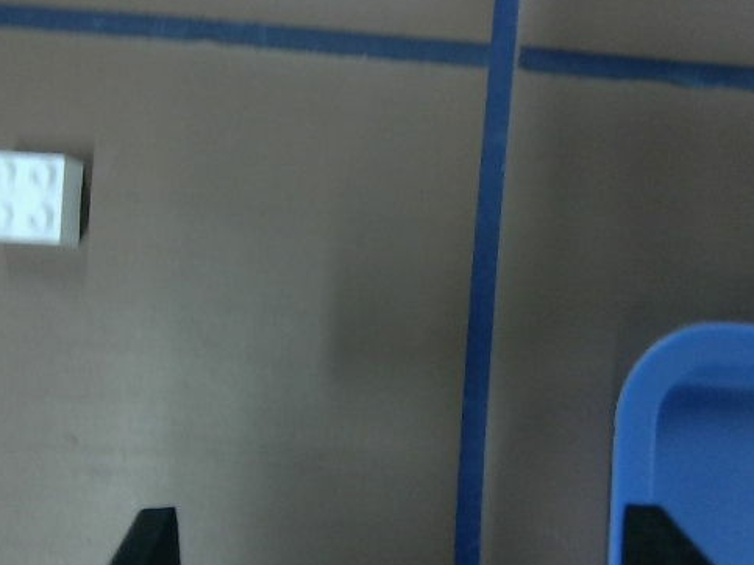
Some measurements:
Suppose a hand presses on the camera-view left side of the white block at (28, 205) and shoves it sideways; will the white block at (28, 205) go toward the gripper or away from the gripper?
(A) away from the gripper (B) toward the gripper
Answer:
(B) toward the gripper
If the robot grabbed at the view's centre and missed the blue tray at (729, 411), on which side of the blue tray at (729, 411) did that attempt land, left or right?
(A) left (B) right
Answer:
(A) left
